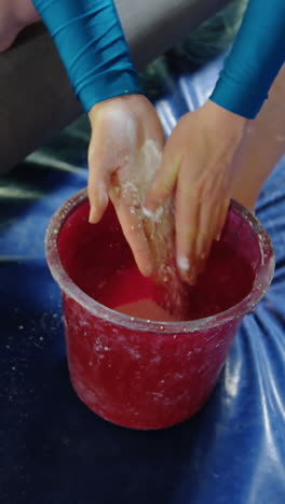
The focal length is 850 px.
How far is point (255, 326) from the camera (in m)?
1.163
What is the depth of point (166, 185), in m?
0.970
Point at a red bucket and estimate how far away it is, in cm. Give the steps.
Position in the image: (140, 347)
Edges: (67, 338), (268, 284)
Size in the image = √((268 - 67)² + (338 - 284)²) = 208 px
Actual size ≈ 24.8 cm
Distance from the camera = focal length × actual size / size in the image = 850 × 24.8 / 208 = 101.3 cm
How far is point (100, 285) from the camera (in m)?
1.144
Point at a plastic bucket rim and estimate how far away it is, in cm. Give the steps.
Position in the image: (158, 324)
Edges: (48, 264), (266, 290)
Size in the image = √((266 - 48)² + (290 - 264)²) = 220 px
Actual size ≈ 24.1 cm
Distance from the camera = focal length × actual size / size in the image = 850 × 24.1 / 220 = 93.1 cm
